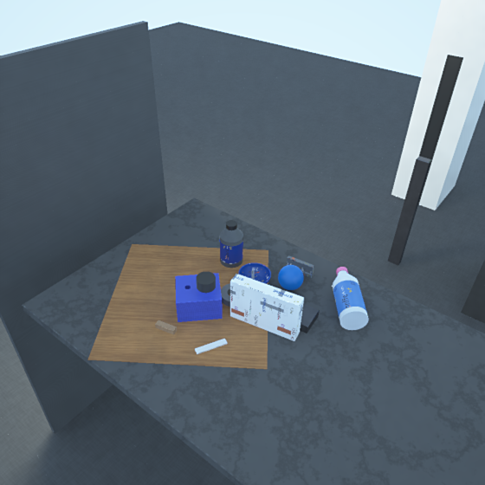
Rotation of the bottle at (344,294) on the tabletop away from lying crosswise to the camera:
90°
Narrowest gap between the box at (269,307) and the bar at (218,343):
3 inches
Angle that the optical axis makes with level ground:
38°
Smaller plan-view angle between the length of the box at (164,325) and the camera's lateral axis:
25°
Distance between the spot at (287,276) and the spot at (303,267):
4 inches
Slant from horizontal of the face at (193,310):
90°
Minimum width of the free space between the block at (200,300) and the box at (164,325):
1 inch
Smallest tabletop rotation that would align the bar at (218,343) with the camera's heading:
65°
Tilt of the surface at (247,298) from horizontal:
90°
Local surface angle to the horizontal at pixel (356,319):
90°
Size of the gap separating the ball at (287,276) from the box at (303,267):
1 inch
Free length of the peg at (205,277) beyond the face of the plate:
1 inch
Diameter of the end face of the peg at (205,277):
2 inches
